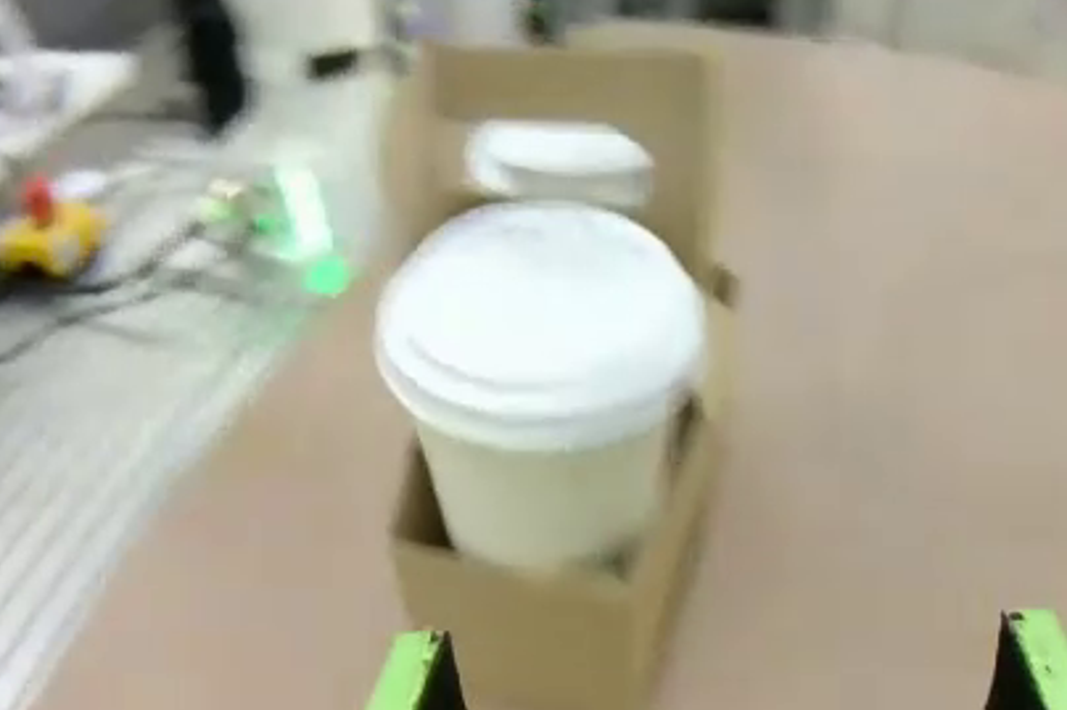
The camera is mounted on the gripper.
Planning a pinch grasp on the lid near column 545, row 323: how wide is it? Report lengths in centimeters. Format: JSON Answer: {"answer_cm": 9}
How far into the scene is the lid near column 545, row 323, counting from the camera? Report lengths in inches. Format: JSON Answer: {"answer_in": 10}
